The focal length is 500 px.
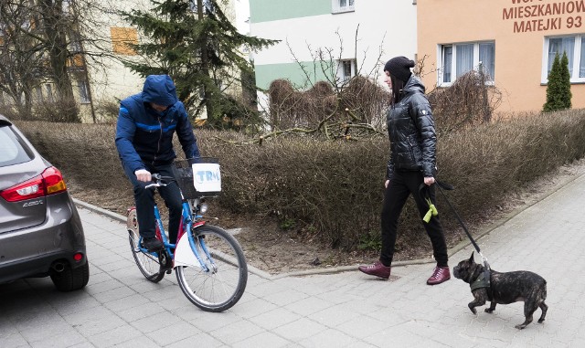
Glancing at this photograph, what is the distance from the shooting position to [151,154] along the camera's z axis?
435 centimetres

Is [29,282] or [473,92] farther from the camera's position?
[473,92]

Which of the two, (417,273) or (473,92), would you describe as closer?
(417,273)

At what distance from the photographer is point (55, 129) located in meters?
11.5

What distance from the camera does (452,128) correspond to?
738 centimetres

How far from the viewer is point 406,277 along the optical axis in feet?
15.5

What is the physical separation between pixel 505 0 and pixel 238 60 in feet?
28.0

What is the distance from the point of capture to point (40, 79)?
20125 millimetres

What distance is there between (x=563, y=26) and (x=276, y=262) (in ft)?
44.6

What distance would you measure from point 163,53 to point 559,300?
12.4 m

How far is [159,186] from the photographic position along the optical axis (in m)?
4.28

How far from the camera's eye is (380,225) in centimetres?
512

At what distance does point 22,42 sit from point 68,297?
55.7ft

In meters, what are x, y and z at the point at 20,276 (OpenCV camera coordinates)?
(-2.08, 0.78, 3.85)

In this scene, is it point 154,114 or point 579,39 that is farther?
point 579,39

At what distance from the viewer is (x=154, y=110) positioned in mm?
4164

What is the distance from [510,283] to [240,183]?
11.4ft

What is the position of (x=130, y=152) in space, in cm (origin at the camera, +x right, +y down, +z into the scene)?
(-128, -17, 396)

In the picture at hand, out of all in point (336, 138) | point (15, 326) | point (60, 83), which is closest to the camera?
point (15, 326)

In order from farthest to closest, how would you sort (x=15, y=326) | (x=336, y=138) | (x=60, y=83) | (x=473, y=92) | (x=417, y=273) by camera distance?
(x=60, y=83), (x=473, y=92), (x=336, y=138), (x=417, y=273), (x=15, y=326)

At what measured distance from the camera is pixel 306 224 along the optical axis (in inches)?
232

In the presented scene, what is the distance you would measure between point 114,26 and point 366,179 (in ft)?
62.4

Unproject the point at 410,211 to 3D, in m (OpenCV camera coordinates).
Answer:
(1.22, 0.39, 5.20)
